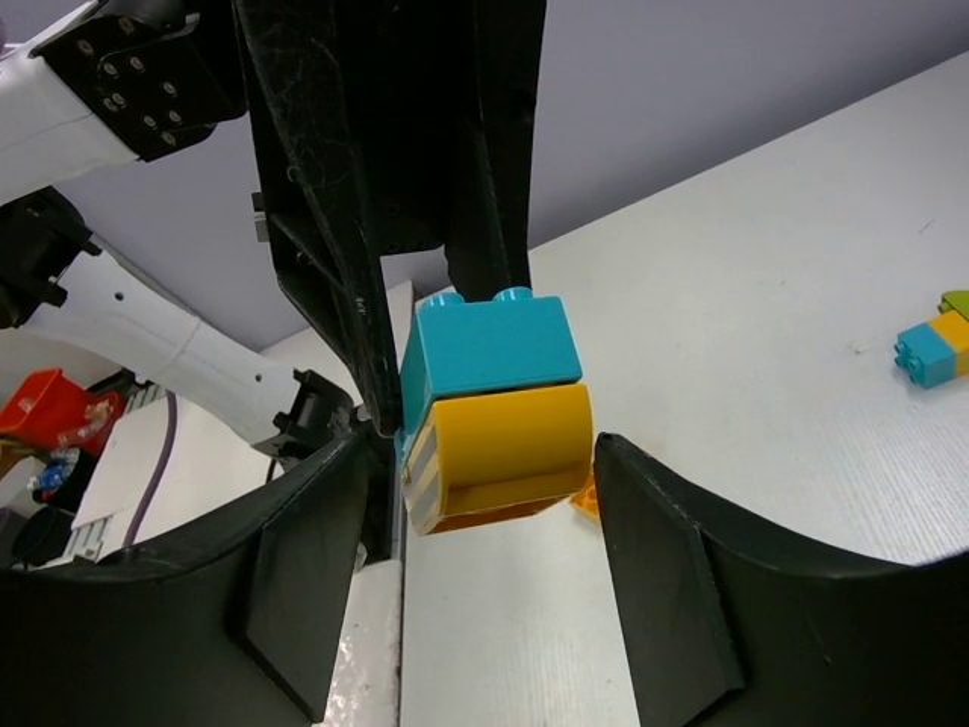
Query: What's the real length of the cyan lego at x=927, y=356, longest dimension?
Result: 4.4 cm
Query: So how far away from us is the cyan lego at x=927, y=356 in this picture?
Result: 39.6 cm
